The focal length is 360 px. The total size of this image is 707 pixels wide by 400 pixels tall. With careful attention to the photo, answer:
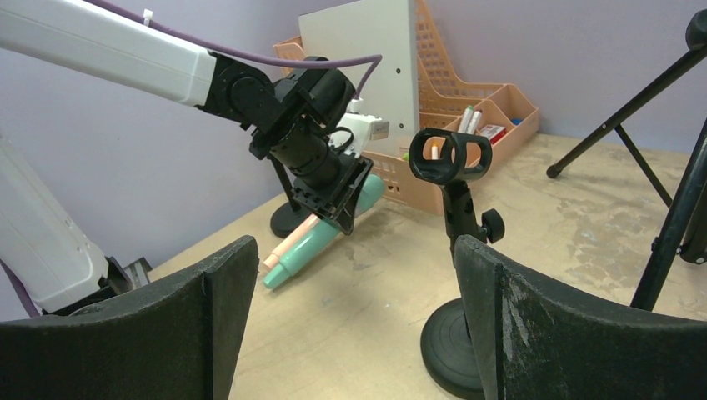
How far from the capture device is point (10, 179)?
30.5 centimetres

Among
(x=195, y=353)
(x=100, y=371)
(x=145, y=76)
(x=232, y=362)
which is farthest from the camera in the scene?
(x=145, y=76)

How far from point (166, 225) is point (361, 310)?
451 mm

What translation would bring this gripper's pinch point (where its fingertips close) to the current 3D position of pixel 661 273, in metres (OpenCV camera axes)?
(0.216, 0.033, 0.105)

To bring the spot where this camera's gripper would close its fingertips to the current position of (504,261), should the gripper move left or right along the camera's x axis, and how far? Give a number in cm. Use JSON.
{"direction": "right", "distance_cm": 4.6}

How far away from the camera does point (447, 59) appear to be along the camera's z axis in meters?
0.778

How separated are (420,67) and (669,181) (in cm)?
49.4

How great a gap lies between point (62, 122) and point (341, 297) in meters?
0.507

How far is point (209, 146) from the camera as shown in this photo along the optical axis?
69.0 cm

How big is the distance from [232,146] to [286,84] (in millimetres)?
380

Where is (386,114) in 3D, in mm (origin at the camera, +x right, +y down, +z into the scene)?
(44, -153, 608)

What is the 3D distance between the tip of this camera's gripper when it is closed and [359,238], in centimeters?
41.8

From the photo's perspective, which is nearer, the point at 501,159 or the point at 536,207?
the point at 536,207

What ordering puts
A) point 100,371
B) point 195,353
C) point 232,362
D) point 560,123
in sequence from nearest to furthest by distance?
1. point 100,371
2. point 195,353
3. point 232,362
4. point 560,123

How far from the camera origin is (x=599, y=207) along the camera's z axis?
1.594ft

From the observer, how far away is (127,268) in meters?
0.668

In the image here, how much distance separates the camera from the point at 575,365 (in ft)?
0.221

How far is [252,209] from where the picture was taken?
2.550 ft

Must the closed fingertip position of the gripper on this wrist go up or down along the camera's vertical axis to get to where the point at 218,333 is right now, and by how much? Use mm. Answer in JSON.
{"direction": "down", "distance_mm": 23}

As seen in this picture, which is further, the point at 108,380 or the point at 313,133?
the point at 313,133

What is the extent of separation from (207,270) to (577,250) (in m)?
0.451

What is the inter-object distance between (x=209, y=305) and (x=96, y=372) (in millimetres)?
42

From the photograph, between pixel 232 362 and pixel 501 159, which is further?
pixel 501 159

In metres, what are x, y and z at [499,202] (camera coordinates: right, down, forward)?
(0.212, -0.005, 0.550)

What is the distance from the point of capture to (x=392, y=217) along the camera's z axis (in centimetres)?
59.2

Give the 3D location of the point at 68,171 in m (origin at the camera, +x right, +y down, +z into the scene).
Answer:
(-0.468, -0.056, 0.574)

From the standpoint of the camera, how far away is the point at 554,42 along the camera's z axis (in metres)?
0.625
